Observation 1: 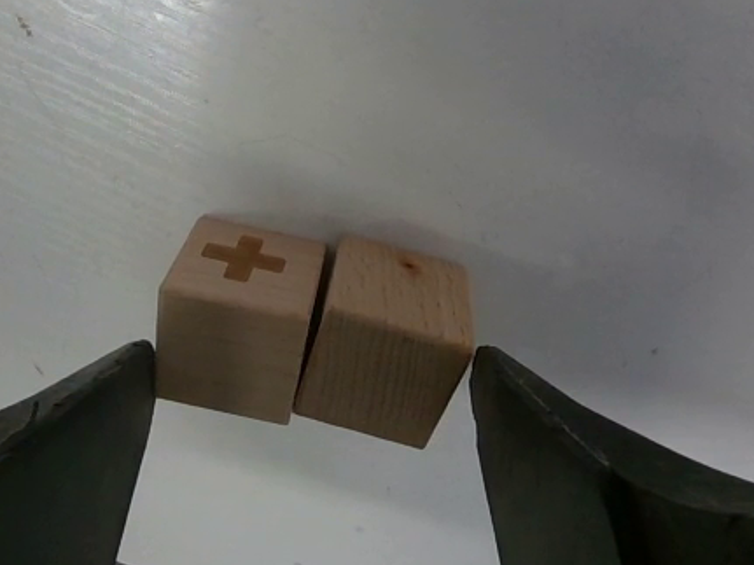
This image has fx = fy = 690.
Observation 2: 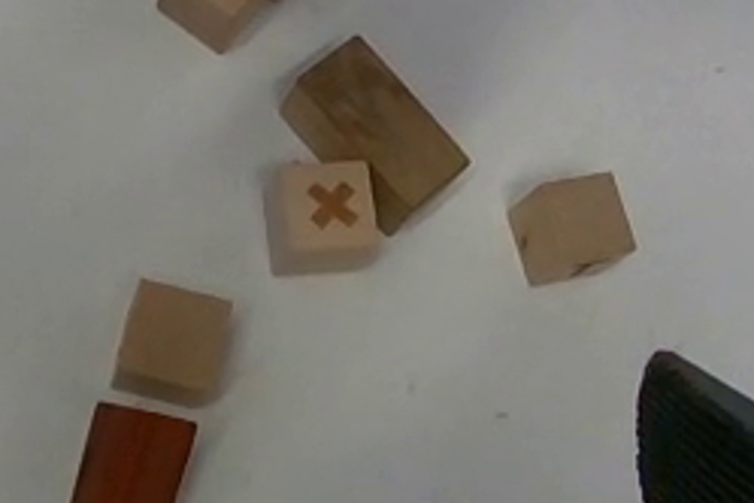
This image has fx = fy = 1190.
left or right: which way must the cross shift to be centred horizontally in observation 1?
Right.
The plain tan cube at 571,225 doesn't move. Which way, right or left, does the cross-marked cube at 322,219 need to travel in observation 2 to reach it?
Right.
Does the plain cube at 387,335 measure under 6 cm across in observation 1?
Yes.
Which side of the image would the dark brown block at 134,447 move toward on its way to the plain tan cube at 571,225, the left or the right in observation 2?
Right.
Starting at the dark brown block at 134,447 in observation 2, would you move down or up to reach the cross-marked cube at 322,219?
Up.
